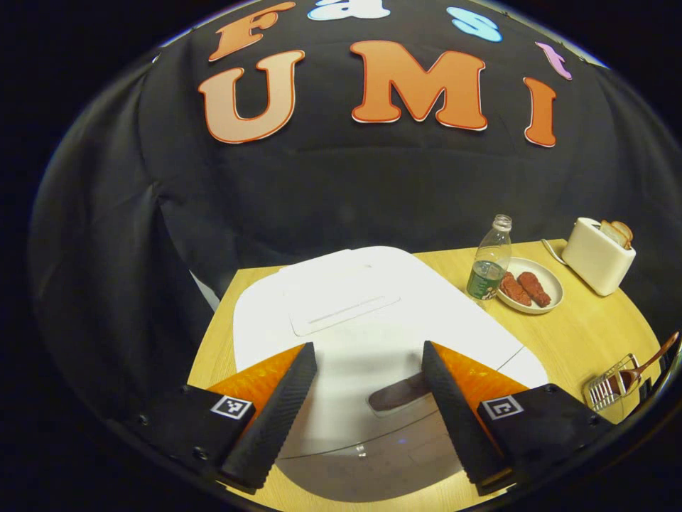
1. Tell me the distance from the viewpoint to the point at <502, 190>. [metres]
0.469 m
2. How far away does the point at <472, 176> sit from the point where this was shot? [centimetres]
45.9 cm
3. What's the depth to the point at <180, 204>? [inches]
22.4 in
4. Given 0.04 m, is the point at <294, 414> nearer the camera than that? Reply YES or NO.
NO
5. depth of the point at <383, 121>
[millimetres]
403 mm
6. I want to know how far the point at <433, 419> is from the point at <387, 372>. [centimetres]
5.0 cm
